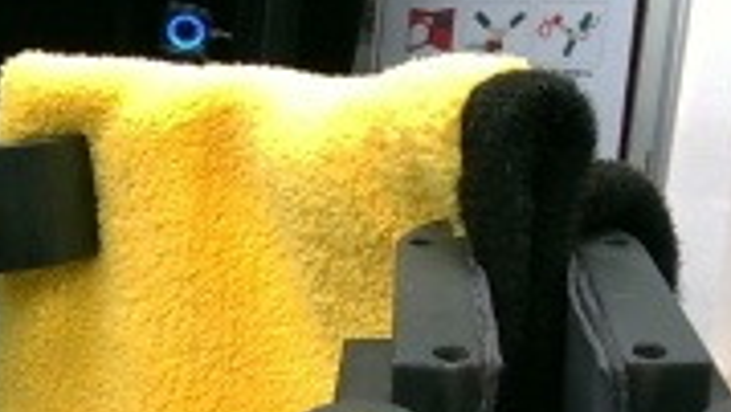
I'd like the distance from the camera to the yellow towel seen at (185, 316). 163 mm.
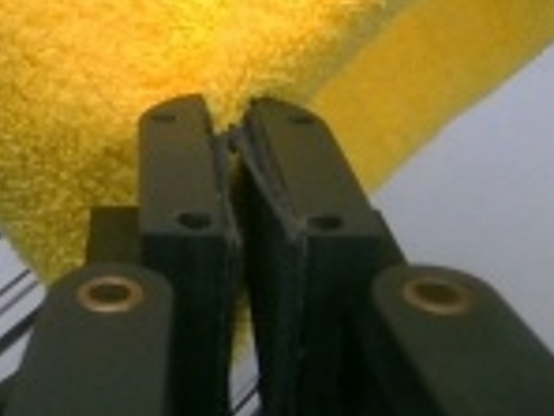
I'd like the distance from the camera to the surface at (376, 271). 80 mm.
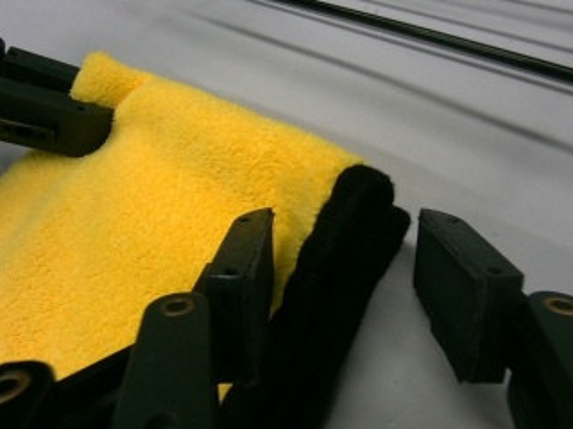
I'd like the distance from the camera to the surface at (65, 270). 131 mm.
